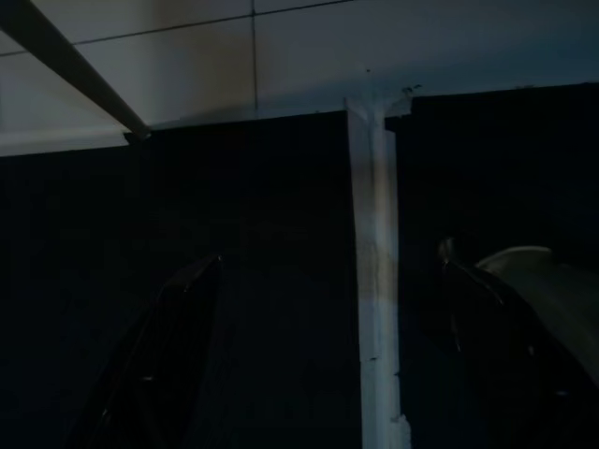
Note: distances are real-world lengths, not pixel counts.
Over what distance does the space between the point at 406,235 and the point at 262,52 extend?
1.279 feet

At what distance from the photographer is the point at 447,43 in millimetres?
585

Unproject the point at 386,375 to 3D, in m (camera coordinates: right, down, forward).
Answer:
(0.135, 0.251, 0.629)

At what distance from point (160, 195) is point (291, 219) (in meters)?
0.25

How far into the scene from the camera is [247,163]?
65.6cm

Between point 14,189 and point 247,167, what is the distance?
1.563 feet

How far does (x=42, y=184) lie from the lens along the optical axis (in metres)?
0.73

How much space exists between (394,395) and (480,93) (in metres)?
0.50

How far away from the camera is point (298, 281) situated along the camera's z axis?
647mm

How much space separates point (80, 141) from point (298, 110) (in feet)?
1.38

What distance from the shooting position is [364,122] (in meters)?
0.61

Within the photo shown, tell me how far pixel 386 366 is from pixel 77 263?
59.6cm

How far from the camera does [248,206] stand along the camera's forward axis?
0.66 metres

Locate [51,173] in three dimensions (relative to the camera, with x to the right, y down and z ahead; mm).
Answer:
(-485, -96, 727)

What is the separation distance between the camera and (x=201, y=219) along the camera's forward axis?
0.68 m

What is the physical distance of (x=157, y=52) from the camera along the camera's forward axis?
689 millimetres

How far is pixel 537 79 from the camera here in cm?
56.0

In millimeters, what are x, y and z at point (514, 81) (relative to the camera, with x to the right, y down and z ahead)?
(313, -211, 567)

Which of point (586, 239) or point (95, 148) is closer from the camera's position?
point (586, 239)
